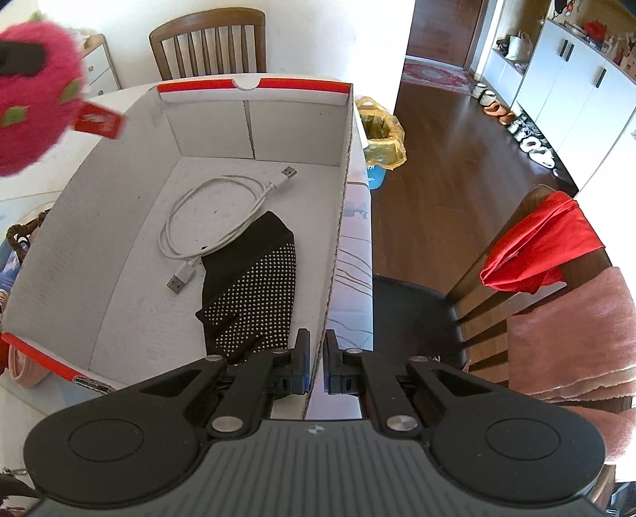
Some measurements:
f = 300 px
- Looking at this photo, what's the depth of the spot at pixel (532, 294)? [millimeters] A rough figure will do. Use a full sentence.
- The spot at pixel (532, 294) sits 371 mm from the camera.
- Say which is nearer to the lens: the spot at pixel (386, 127) or the spot at pixel (150, 115). Use a full sentence.
- Of the spot at pixel (386, 127) and the spot at pixel (150, 115), the camera is closer to the spot at pixel (150, 115).
- Compute the norm of the vector from the spot at pixel (517, 217) to the black dotted glove at (254, 286). [millimeters] A rough figure will do. Use a full sentence.
- The segment joining the spot at pixel (517, 217) and the black dotted glove at (254, 286) has a length of 382 mm.
- Does the black dotted glove at (254, 286) sit beyond the 100 mm mark from the camera? Return a boolean.
- true
- The spot at pixel (517, 217) is how far from the camera? [millimeters] A rough figure will do. Use a full sentence.
- Measured from the camera, the spot at pixel (517, 217) is 362 mm away.
- quick q: the spot at pixel (496, 148) under 900 mm from the cam? Return a boolean.
- false
